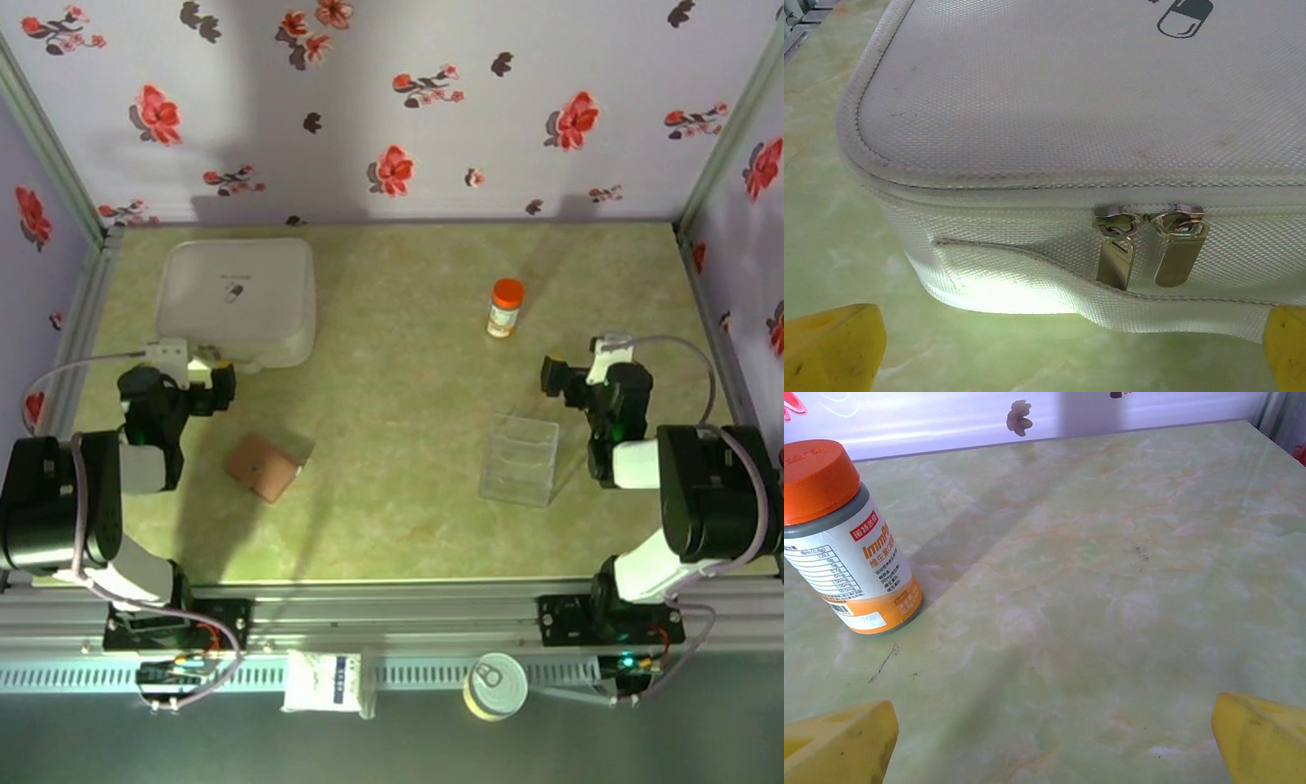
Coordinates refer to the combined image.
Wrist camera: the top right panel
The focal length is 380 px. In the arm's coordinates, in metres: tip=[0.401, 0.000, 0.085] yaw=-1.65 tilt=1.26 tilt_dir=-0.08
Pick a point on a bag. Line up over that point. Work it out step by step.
Bag: at (1146, 95)
Spot straight below the gripper: (1070, 385)
Gap right in the image: about 0.022 m
Gap up in the image: about 0.062 m
Image right, in the arm's axes = (cos(yaw), sin(yaw)) = (cos(-1.65), sin(-1.65)) = (-0.079, -0.997)
Image up, in the arm's axes = (-sin(yaw), cos(yaw)) = (0.997, -0.079)
Move = gap right * image right + gap up * image up = 0.022 * (-0.079, -0.997) + 0.062 * (0.997, -0.079) = (0.060, -0.027) m
Target = tip + move = (0.401, 0.000) + (0.060, -0.027) = (0.461, -0.027) m
Distance to move = sqrt(0.060^2 + (-0.027)^2) = 0.066 m
Lined up before the move (within 0.02 m)? 0.066 >= 0.02, so no
